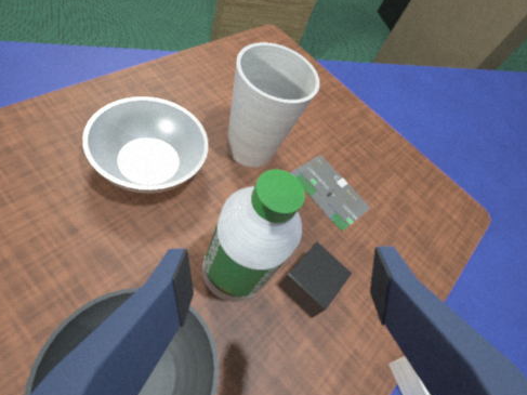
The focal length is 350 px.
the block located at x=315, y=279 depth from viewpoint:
294 mm
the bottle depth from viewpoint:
212 mm
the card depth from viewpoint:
391 mm
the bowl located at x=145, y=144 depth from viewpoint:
347 mm
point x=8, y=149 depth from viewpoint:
306 mm
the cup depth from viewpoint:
297 mm
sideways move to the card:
58 mm to the right
